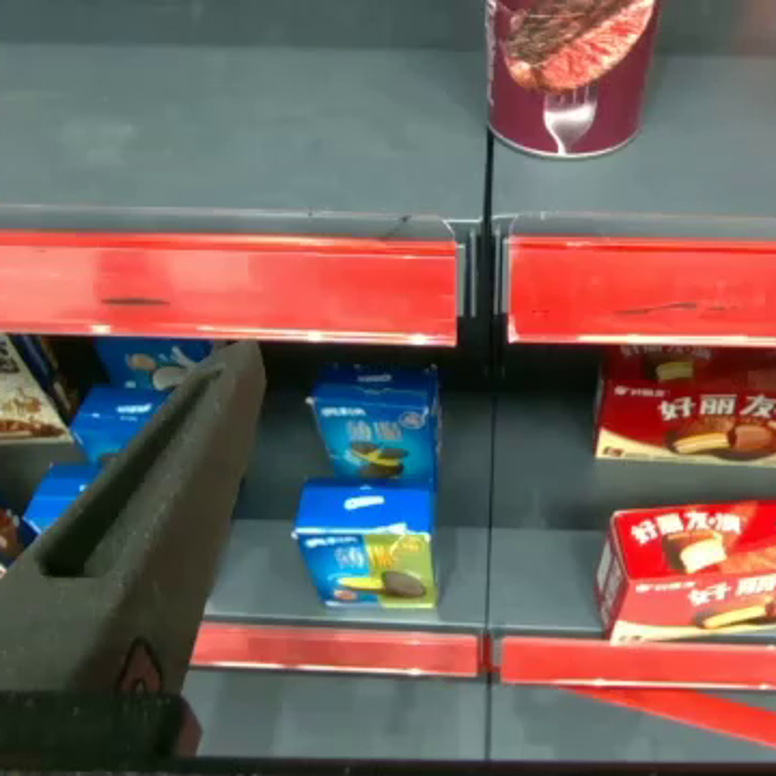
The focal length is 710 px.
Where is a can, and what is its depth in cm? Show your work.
Location: (567, 46)
Opposite edges: (490, 78), (645, 78)
Apparent span = 645 - 490 = 155 px
Actual span ≈ 6.1 cm
Depth = focal length × actual span / apparent span = 710 × 6.1 / 155 = 27.9 cm
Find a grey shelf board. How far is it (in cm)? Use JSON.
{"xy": [759, 158], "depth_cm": 28.8}
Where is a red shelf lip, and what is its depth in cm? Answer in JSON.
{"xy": [246, 287], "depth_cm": 27.6}
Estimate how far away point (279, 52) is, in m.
0.347
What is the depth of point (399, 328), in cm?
27.9
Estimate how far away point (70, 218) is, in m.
0.273
